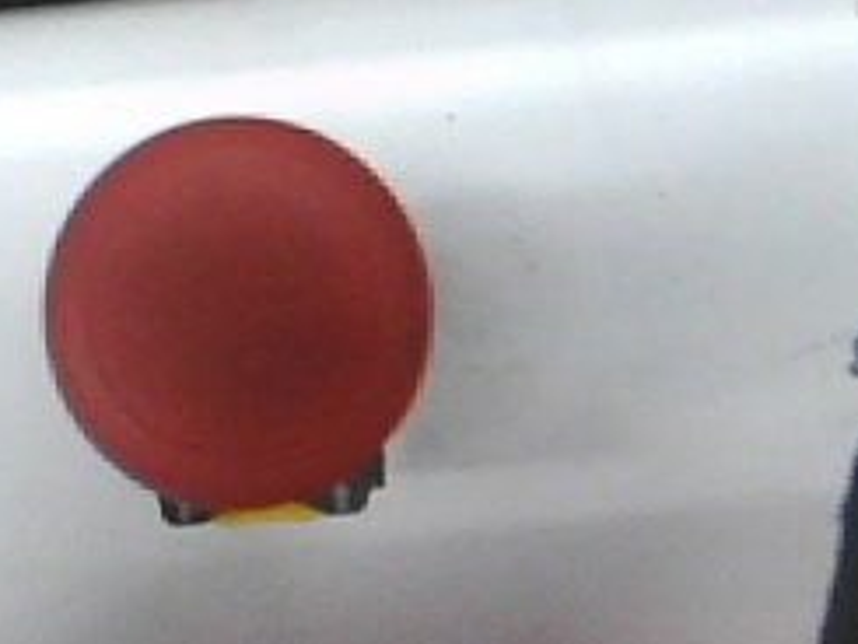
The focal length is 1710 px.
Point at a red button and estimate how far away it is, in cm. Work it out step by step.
Pixel: (236, 288)
Opposite edges: (238, 120), (238, 505)
Size in pixels = 505 − 120 = 385 px
True size ≈ 3.8 cm
Depth = focal length × true size ÷ size in pixels = 1710 × 3.8 ÷ 385 = 16.9 cm
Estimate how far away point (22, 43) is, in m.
0.254
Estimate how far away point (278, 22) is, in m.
0.253
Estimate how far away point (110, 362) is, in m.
0.164
